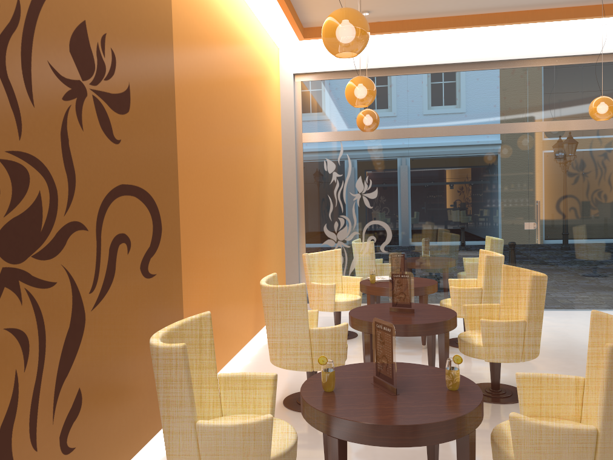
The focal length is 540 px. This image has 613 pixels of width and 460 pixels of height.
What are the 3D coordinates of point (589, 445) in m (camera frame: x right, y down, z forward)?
(1.11, 0.85, 2.12)

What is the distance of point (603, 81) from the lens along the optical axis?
730cm

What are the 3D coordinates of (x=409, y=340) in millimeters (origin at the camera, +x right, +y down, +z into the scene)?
(1183, 1263, 6156)

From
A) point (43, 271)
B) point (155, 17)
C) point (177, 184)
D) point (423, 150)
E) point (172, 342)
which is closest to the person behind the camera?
point (43, 271)

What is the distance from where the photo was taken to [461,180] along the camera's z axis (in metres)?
7.64

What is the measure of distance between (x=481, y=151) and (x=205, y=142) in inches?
177

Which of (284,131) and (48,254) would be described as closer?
(48,254)

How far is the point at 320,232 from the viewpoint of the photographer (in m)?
7.99

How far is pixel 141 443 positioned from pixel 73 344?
1033 millimetres

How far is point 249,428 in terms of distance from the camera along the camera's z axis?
2.27 metres

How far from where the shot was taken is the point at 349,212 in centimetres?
791

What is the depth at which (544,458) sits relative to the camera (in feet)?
7.17

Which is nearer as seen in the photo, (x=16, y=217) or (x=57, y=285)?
(x=16, y=217)

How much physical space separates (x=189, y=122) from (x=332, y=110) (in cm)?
396

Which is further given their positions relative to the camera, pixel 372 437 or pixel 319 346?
pixel 319 346

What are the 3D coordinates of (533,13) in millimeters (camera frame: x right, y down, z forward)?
(2920, -2784, 6894)

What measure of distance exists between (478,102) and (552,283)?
8.97ft

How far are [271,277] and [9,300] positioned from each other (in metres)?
2.44

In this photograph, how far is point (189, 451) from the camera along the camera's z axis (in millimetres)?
2304

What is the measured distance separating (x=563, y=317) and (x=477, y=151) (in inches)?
99.2

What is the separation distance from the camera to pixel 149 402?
3.44 meters

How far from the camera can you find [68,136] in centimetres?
263

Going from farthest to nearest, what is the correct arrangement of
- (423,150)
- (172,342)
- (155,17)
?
(423,150) > (155,17) > (172,342)
